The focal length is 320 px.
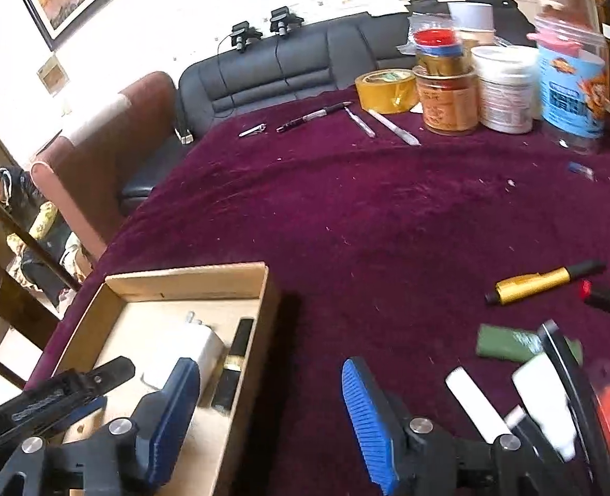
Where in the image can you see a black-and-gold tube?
(234,361)

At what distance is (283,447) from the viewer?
16.6 cm

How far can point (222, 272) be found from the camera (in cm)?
24.8

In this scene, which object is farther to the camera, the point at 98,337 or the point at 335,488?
the point at 98,337

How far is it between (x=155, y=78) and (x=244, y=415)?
1791mm

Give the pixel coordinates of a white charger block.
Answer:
(195, 351)

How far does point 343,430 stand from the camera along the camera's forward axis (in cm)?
16.6

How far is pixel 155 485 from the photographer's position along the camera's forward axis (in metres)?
0.06

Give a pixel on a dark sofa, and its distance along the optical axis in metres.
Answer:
(286, 66), 1.231 metres

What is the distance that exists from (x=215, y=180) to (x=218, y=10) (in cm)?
139.9

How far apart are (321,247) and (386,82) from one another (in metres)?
0.32

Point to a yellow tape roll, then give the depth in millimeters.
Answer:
(385,89), 436 millimeters

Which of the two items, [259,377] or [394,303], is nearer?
[259,377]

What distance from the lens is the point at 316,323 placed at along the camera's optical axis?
0.750 feet

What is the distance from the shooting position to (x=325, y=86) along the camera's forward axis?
1.25 m

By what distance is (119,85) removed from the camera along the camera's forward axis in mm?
1577

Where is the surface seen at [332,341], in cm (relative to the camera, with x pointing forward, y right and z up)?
(21.4, 2.0, -6.4)

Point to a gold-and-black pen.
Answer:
(545, 283)

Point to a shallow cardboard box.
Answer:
[183, 278]

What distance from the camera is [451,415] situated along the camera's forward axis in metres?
0.15

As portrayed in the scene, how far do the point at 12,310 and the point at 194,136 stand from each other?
1.17m

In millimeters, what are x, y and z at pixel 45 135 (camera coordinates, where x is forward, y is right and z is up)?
(1857, -2073, 1013)

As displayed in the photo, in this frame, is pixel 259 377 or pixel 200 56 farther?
pixel 200 56
